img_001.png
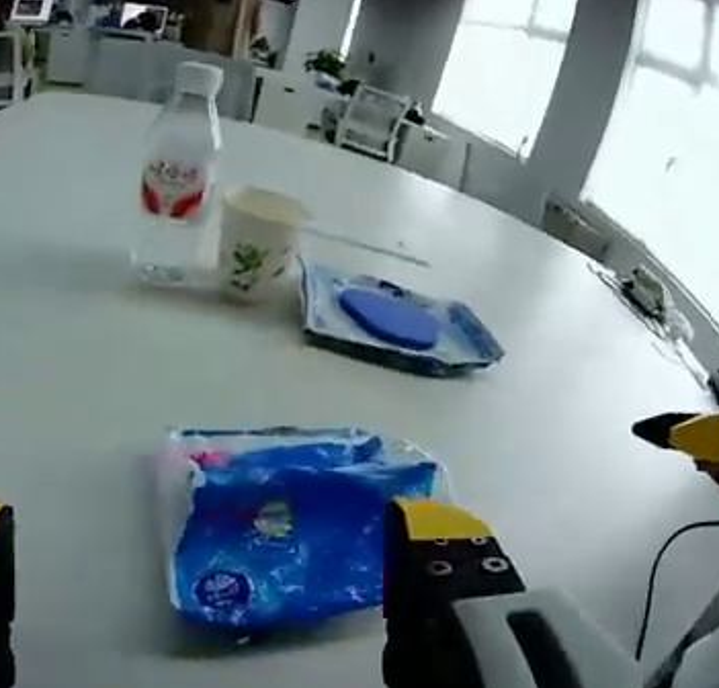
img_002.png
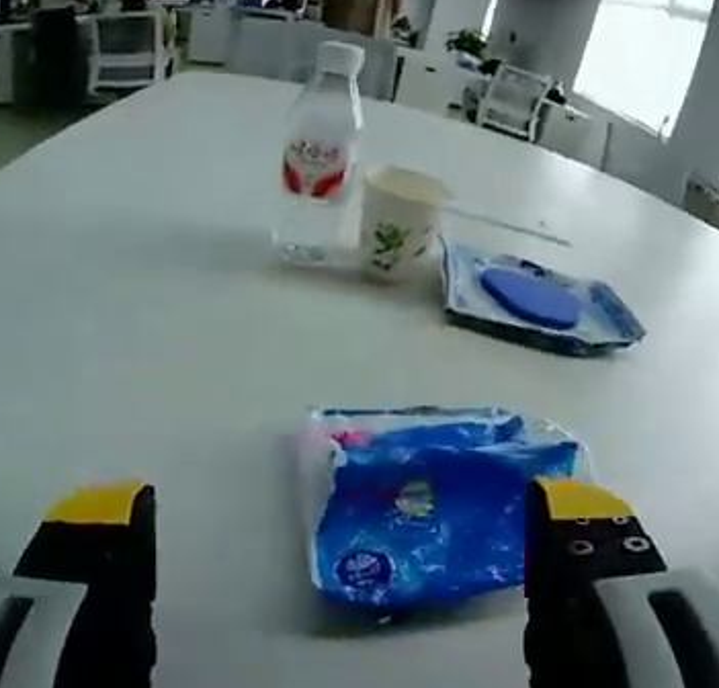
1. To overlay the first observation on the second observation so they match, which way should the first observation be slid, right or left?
right
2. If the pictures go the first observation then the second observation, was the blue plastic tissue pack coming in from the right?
no
